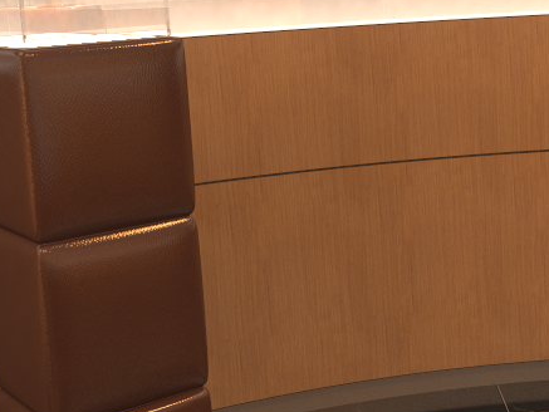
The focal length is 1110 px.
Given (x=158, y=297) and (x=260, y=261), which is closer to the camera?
(x=158, y=297)

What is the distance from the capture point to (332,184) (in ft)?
13.5

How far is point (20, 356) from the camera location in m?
3.03

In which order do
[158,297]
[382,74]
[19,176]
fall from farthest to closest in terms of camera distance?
[382,74] → [158,297] → [19,176]

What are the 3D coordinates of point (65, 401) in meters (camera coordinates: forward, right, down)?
(2.95, -0.52, 0.49)

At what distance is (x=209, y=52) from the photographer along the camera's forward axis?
3.89 metres

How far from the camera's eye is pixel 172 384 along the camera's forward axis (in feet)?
10.2

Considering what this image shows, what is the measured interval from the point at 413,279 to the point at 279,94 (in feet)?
2.89

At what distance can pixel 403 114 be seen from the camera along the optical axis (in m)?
4.10

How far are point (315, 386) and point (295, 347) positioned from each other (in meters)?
0.18

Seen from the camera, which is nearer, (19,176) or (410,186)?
(19,176)

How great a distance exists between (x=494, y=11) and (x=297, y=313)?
1336 mm

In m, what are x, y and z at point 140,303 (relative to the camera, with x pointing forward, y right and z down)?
(3.01, -0.35, 0.25)

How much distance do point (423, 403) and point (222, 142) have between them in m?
1.27

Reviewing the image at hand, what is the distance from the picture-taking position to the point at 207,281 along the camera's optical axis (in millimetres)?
4039

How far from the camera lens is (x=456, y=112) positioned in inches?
162

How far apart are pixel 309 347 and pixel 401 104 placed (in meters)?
0.96

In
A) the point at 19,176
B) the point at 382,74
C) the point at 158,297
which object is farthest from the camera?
the point at 382,74

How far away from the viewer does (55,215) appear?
113 inches

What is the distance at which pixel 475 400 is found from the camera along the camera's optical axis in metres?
4.27

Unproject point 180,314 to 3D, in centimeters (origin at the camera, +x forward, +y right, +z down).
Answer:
(308, -25, 29)

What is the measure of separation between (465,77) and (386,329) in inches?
39.5
